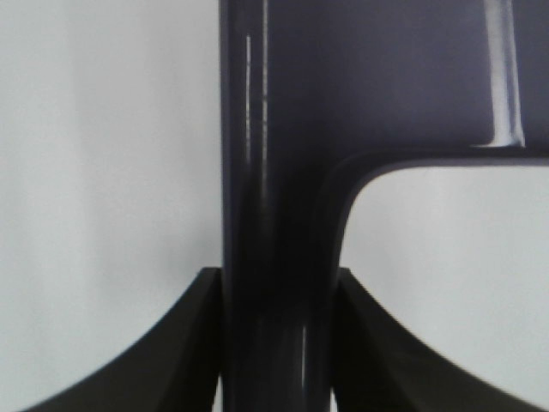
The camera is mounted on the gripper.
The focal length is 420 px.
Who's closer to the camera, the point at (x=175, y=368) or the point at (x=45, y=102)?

the point at (x=175, y=368)

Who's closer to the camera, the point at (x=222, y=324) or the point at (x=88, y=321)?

the point at (x=222, y=324)

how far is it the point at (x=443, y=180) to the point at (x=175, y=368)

approximately 0.197 m

